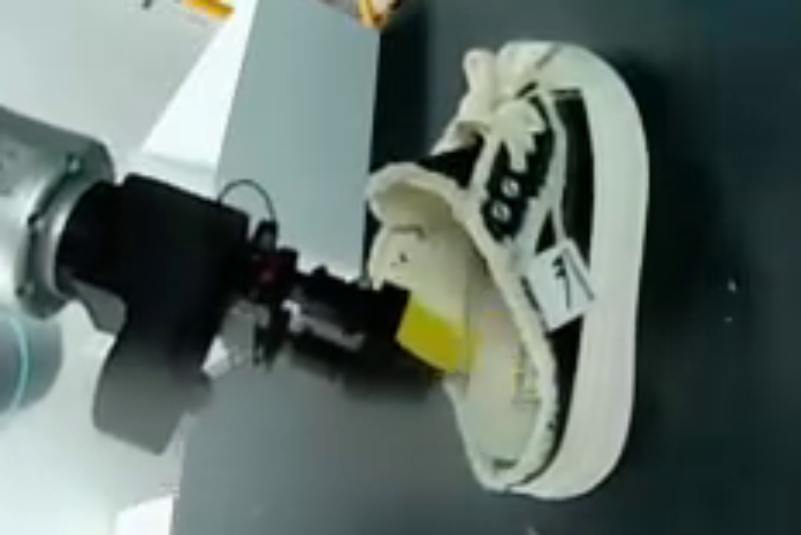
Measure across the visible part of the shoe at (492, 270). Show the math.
True size: about 13.9 cm
Edge pixels: (371, 270), (640, 270)
Size in the image = 640 - 371 = 269 px
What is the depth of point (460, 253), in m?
0.357
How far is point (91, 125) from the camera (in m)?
1.782
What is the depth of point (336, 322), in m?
0.330
